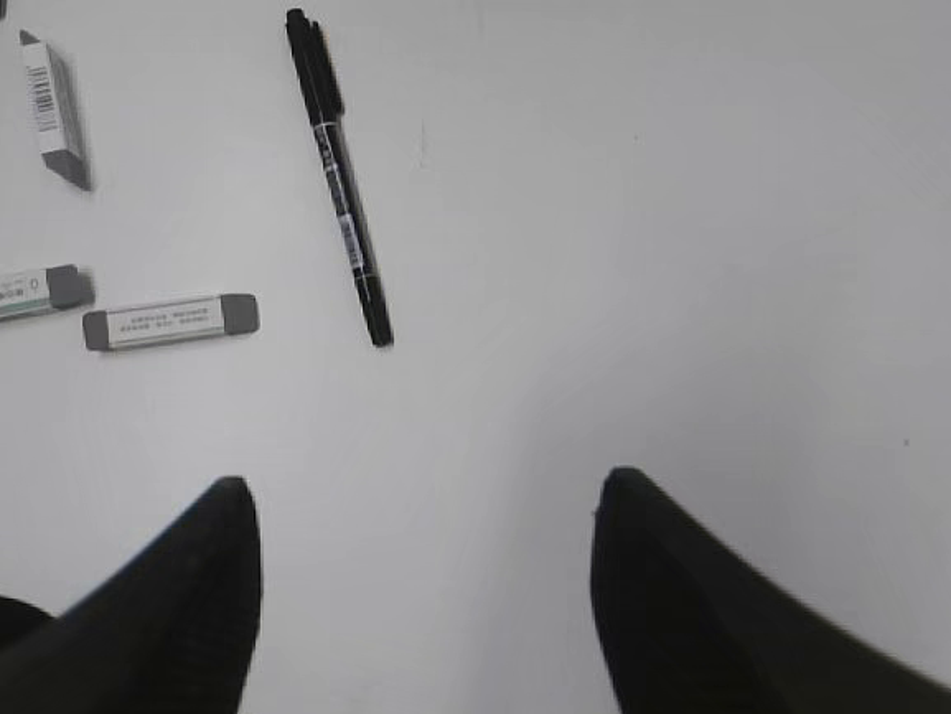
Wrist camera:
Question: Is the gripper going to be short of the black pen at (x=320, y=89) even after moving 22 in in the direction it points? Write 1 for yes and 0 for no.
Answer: 0

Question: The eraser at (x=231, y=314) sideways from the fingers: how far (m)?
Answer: Left: 0.073 m

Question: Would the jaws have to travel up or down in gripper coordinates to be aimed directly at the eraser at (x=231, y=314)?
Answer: Down

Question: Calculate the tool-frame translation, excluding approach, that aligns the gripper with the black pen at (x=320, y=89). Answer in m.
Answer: Left: 0.038 m; up: 0.039 m

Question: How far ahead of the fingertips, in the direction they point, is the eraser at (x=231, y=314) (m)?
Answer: 0.196 m

